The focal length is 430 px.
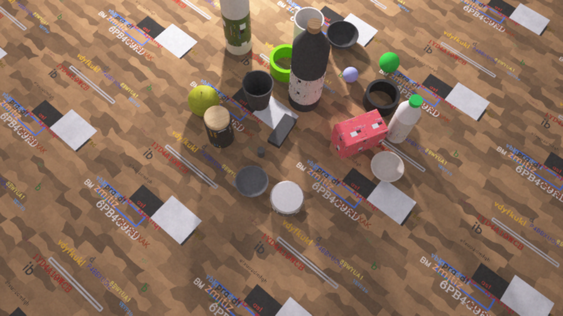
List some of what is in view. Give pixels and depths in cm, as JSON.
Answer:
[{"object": "bottle", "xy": [308, 67], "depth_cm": 99.7}, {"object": "bowl", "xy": [342, 34], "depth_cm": 129.2}]

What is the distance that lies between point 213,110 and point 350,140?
34.6 cm

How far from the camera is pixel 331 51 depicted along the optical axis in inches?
50.12

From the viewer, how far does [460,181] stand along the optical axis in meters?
1.125

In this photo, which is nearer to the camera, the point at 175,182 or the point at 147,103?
the point at 175,182

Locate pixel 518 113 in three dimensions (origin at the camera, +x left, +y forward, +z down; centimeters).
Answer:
(-66.0, 120.8, -12.5)

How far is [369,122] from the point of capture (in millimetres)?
1094

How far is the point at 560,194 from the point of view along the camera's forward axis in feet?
3.670

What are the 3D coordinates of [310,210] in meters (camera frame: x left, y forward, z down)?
(-0.073, 1.085, 0.133)

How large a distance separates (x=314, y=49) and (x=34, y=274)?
32.56 inches

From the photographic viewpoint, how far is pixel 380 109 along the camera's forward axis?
45.45 inches

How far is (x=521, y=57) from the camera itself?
1282 mm

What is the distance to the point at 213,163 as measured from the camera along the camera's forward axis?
1127mm

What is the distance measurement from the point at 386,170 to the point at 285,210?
0.290 meters

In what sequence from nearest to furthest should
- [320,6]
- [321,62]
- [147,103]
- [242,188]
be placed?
1. [321,62]
2. [242,188]
3. [147,103]
4. [320,6]

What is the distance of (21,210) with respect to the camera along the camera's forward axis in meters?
1.066

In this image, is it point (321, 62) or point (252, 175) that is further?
point (252, 175)

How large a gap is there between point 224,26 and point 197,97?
0.712 feet
